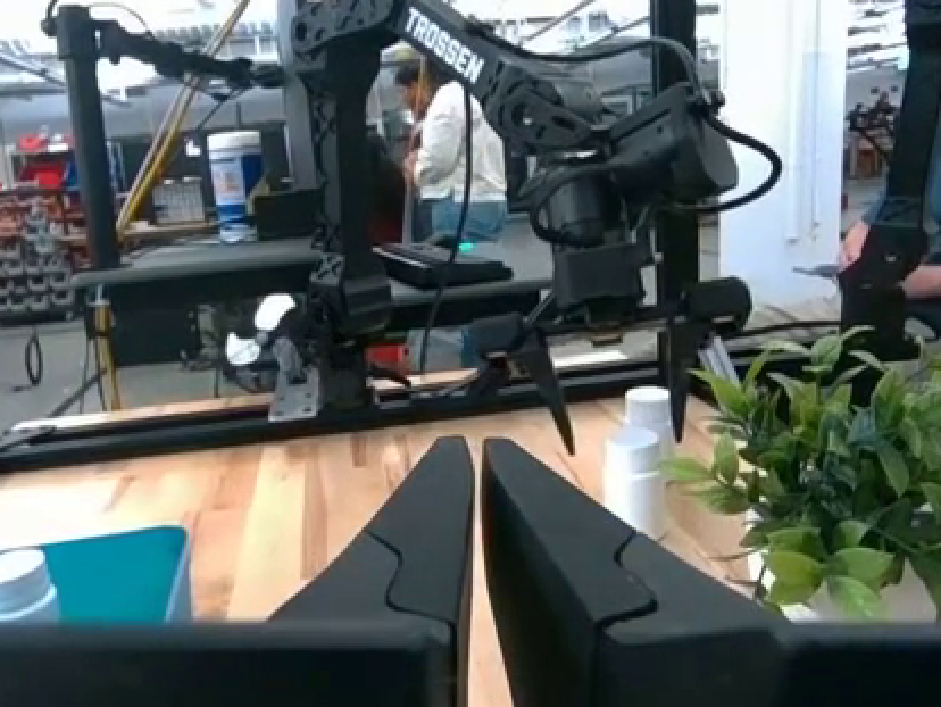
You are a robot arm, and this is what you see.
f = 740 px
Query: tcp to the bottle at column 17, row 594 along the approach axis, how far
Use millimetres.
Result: ~223 millimetres
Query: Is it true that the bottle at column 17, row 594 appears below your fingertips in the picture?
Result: yes
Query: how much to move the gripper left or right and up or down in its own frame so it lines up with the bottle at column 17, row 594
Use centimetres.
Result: 22.0 centimetres left, 20.4 centimetres down
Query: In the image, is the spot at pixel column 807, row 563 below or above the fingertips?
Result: below
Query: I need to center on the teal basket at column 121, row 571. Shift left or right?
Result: left
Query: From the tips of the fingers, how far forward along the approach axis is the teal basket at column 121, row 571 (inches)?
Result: ~10.4 inches
